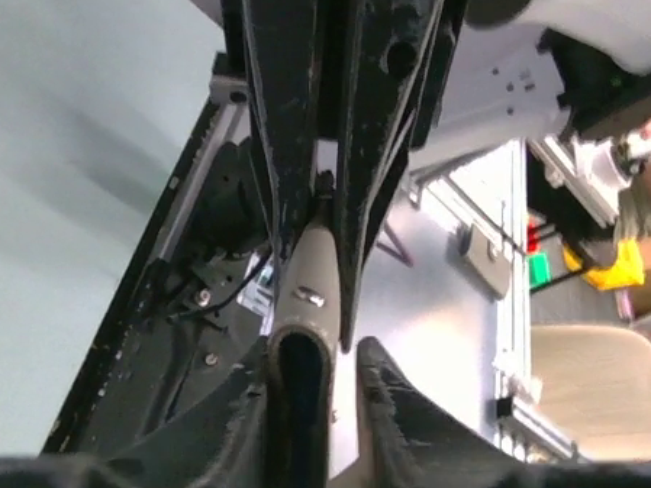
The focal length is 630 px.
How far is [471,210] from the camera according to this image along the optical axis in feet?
3.236

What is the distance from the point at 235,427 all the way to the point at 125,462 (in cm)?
2.1

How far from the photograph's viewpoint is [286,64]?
158 mm

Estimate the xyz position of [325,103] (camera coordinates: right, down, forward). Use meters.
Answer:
(0.000, -0.037, 0.168)

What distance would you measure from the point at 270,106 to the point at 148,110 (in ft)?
1.566

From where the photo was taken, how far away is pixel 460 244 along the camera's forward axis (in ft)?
3.030

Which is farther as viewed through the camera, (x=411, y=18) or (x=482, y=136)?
(x=482, y=136)

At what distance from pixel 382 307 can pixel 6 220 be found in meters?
0.421

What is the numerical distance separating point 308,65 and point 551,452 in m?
0.113

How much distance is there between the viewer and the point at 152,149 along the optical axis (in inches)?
23.15

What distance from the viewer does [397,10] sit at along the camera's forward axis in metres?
0.152

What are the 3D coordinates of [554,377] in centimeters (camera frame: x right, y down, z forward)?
(51.9, 30.3, 139.8)

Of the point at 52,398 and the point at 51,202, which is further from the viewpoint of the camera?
the point at 51,202

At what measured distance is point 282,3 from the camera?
15.3 centimetres

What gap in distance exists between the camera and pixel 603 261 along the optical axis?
1736 millimetres

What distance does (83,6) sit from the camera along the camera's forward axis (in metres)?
0.594

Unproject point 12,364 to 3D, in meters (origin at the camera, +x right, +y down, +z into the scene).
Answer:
(-0.217, 0.083, 0.427)

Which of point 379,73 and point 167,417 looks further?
point 379,73

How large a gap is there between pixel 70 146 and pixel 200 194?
124mm

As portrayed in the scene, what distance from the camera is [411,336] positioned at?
29.74 inches

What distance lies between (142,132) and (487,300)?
562 mm

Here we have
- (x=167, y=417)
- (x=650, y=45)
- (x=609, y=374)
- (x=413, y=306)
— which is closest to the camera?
(x=167, y=417)

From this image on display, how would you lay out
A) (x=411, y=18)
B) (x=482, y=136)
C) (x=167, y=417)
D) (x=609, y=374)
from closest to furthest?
1. (x=167, y=417)
2. (x=411, y=18)
3. (x=482, y=136)
4. (x=609, y=374)
